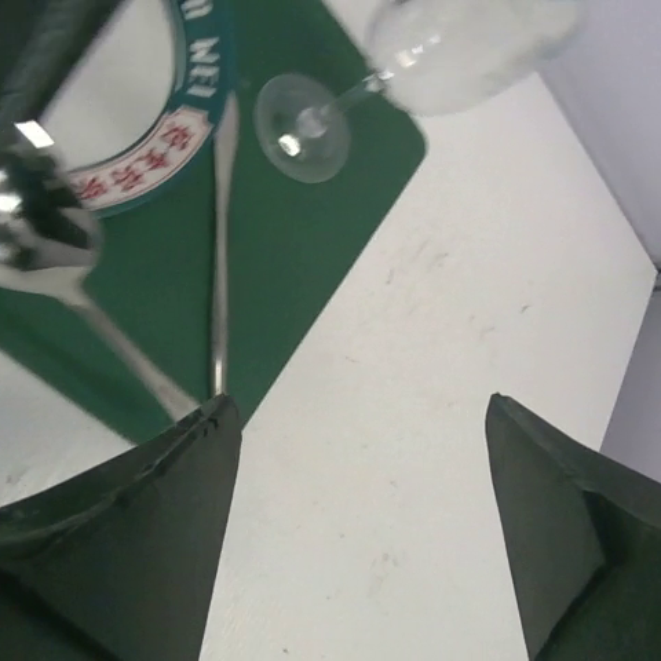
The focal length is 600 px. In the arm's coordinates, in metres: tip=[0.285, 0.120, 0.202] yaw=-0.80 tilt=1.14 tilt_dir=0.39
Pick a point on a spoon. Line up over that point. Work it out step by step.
Spoon: at (25, 244)
Going straight down, the gripper lands at: (126, 409)
Error right in the image ~ -0.071 m
Error up in the image ~ 0.037 m
Image right, in the arm's axes = (cos(yaw), sin(yaw)) = (cos(-0.80), sin(-0.80)) = (0.697, -0.717)
Image up, in the arm's axes = (-sin(yaw), cos(yaw)) = (0.717, 0.697)
Move = error right * image right + error up * image up = -0.071 * (0.697, -0.717) + 0.037 * (0.717, 0.697) = (-0.023, 0.077) m
New position = tip + move = (0.285, 0.120) + (-0.023, 0.077) = (0.262, 0.197) m
Distance to move = sqrt((-0.023)**2 + 0.077**2) = 0.080 m
Lined up before the move (within 0.02 m)? 0.080 >= 0.02, so no
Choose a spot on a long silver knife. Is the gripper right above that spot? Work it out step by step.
Long silver knife: at (232, 152)
Going straight down, the gripper lands at: (126, 409)
Error right in the image ~ 0.052 m
Error up in the image ~ 0.149 m
Image right, in the arm's axes = (cos(yaw), sin(yaw)) = (cos(-0.80), sin(-0.80)) = (0.697, -0.717)
Image up, in the arm's axes = (-sin(yaw), cos(yaw)) = (0.717, 0.697)
Move = error right * image right + error up * image up = 0.052 * (0.697, -0.717) + 0.149 * (0.717, 0.697) = (0.143, 0.067) m
New position = tip + move = (0.285, 0.120) + (0.143, 0.067) = (0.428, 0.187) m
Distance to move = sqrt(0.143**2 + 0.067**2) = 0.158 m
Lined up (within 0.02 m)? 0.158 >= 0.02, so no
